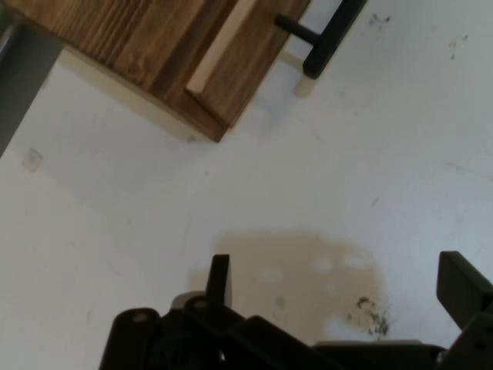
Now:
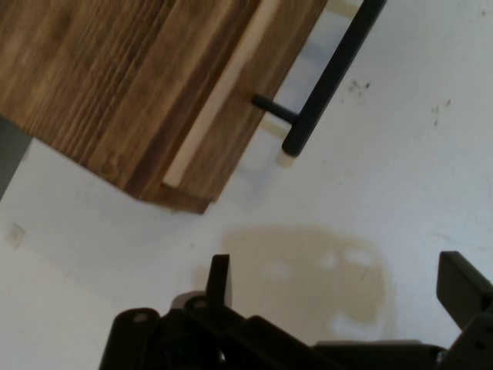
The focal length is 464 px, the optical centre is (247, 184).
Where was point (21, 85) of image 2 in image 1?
out of view
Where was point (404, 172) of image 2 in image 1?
[419, 104]
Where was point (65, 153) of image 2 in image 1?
[92, 55]
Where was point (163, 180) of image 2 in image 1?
[187, 86]
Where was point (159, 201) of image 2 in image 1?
[182, 109]
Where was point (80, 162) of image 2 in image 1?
[107, 63]
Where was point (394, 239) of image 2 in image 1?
[406, 168]
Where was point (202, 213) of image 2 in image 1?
[218, 141]
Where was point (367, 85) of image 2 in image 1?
[387, 19]
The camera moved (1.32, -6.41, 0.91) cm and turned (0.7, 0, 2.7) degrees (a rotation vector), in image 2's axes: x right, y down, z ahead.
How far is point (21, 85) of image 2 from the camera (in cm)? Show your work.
Same point in image 1: out of view, so can't triangulate
Estimated depth ~ 35.7 cm
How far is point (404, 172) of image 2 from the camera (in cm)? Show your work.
Same point in image 1: (419, 104)
Lens distortion: small
Corrected for the turn = (419, 104) rotated by (-0.7, 0, -2.7) degrees = (415, 102)
Shift in y = 102 - 172 = -70 px
Pixels from centre = 102 - 184 = -82 px
Depth = (focal length * move down - pixels from centre * move ahead) / shift = (464 * (-6.41) - (-82) * 0.91) / (-70) = (-2974.24 - (-74.62)) / (-70) = -2899.62 / (-70) = 41.4 cm
